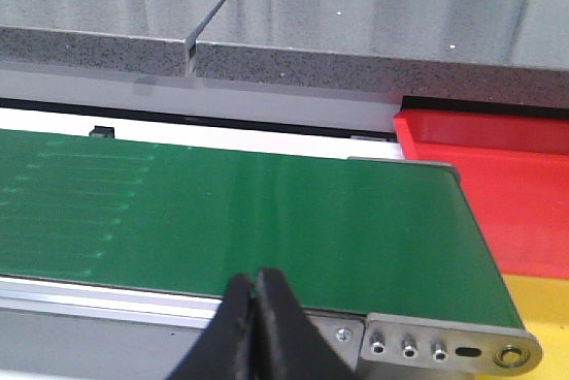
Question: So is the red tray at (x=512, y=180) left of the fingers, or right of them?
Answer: right

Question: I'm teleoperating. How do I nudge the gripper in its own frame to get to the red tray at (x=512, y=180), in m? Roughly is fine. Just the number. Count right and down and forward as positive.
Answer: (0.24, 0.11, 0.36)

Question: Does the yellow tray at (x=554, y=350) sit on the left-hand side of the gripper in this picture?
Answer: No.

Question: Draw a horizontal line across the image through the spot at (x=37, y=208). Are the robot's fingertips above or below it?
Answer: Below.

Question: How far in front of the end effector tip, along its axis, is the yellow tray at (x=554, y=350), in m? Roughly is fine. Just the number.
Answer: 0.16

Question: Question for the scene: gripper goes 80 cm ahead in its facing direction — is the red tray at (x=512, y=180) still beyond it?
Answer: No.

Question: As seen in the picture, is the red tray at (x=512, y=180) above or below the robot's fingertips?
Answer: Above.

